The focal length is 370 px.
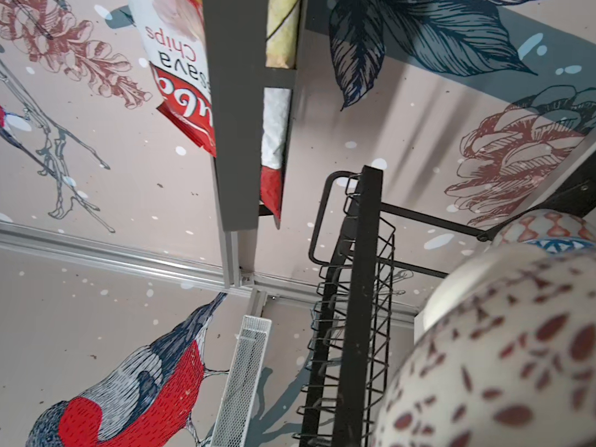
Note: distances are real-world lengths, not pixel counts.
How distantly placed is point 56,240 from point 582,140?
3.085 ft

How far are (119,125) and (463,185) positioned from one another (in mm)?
497

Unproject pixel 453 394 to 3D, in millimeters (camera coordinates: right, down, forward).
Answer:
(26, 27, 57)

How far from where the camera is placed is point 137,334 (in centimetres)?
79.8

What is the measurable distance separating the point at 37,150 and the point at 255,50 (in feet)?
1.82

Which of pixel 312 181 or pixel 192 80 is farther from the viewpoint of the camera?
pixel 312 181

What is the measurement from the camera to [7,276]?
0.83 m

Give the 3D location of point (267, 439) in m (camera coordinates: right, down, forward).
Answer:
(-0.056, 0.391, 0.716)

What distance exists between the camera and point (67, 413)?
72.4 centimetres

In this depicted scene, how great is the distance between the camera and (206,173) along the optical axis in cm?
63.3

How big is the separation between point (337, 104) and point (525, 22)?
22.3 centimetres

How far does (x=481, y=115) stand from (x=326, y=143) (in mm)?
209

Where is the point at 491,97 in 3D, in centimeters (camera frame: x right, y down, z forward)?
(22.7, -14.0, 40.8)

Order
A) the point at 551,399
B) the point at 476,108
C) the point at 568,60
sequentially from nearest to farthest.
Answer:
the point at 551,399 → the point at 568,60 → the point at 476,108

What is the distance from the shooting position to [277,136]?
314 millimetres

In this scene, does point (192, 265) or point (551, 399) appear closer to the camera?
point (551, 399)

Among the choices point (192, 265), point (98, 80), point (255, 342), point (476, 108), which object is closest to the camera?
point (476, 108)

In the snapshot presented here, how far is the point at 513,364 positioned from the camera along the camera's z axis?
0.170 ft

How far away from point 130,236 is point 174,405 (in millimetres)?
319

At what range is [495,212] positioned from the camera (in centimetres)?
53.8

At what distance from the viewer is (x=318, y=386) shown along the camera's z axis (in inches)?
16.19

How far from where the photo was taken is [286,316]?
843mm

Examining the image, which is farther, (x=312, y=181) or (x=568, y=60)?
(x=312, y=181)
